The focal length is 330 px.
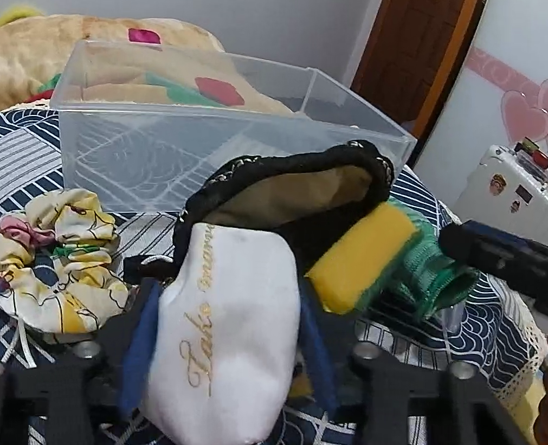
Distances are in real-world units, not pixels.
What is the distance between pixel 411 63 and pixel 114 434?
2.247m

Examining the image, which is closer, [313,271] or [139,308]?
[139,308]

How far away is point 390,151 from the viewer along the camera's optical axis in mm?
243

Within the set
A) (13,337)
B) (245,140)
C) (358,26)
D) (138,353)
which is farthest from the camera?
(358,26)

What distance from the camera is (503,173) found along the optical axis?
71.1 centimetres

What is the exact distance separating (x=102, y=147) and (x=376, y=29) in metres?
2.355

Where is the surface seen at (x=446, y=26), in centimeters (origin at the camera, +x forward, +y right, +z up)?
(154.8, 108.0, 112.6)

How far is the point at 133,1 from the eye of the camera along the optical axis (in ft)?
3.818

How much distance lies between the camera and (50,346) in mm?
115

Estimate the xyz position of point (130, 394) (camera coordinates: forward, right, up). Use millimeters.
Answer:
(68, -33, -43)

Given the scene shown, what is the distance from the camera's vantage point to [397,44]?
1.863 meters

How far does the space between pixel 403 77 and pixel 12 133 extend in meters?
2.175

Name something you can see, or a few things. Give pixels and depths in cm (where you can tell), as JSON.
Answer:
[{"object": "white sock", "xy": [227, 356], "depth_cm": 9.3}, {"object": "clear plastic box", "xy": [227, 113]}, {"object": "yellow sponge", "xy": [363, 253], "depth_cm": 14.6}, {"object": "black pouch", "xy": [282, 189], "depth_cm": 14.9}, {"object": "floral scrunchie", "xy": [48, 253], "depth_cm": 14.7}, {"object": "patchwork blanket", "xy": [11, 62], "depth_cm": 44.1}]

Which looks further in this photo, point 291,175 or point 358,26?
point 358,26

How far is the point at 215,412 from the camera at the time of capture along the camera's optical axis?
0.085 metres

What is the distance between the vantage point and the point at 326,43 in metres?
1.984

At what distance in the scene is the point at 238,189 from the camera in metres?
0.140

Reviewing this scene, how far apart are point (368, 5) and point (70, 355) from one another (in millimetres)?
2529
